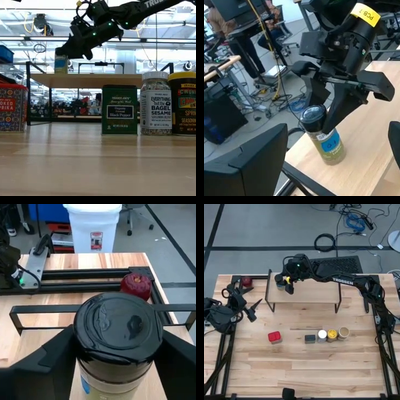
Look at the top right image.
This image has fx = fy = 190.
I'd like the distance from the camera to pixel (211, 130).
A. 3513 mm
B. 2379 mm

B

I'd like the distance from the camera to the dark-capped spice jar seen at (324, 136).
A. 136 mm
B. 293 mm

B

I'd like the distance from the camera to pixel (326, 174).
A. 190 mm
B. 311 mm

B

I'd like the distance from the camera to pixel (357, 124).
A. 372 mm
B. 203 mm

A

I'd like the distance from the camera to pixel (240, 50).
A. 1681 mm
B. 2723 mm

B

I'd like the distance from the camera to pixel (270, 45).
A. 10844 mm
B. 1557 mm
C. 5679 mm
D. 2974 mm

D

